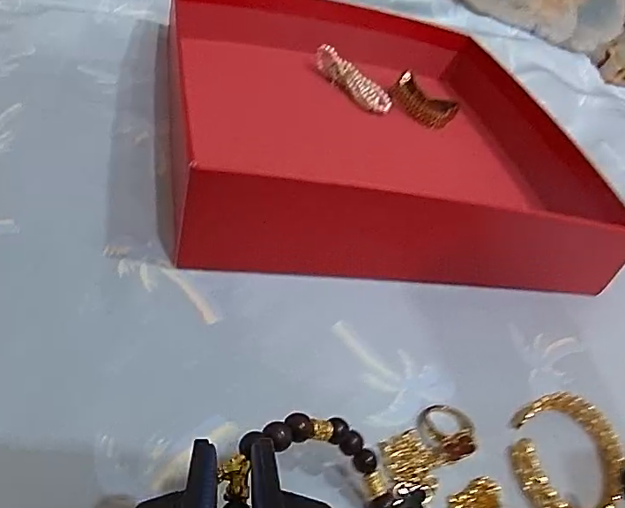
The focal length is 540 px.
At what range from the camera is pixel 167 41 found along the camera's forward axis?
14.07 inches

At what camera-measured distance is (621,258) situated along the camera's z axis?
26.6cm

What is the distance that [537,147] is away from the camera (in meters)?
0.345

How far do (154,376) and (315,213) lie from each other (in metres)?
0.083

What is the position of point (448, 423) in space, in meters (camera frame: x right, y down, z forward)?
(0.051, 0.061, 0.189)

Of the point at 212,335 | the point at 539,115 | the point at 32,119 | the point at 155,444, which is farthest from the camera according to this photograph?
the point at 539,115

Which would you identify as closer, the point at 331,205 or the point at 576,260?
the point at 331,205

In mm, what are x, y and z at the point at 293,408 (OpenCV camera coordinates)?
(-6, 51, 176)

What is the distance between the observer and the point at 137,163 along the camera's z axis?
0.251 metres

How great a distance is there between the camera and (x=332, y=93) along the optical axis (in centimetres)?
36.0

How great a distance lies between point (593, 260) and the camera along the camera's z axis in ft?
0.856

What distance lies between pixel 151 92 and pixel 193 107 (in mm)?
32

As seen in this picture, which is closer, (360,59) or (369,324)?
(369,324)

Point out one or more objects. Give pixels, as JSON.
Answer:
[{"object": "bronze ring", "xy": [422, 102]}, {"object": "dark beaded bracelet", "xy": [328, 430]}]

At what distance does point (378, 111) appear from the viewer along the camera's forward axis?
35.5 centimetres

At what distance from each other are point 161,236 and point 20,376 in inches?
3.38

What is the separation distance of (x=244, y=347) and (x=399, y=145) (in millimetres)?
194

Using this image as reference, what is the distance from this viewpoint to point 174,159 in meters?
0.227
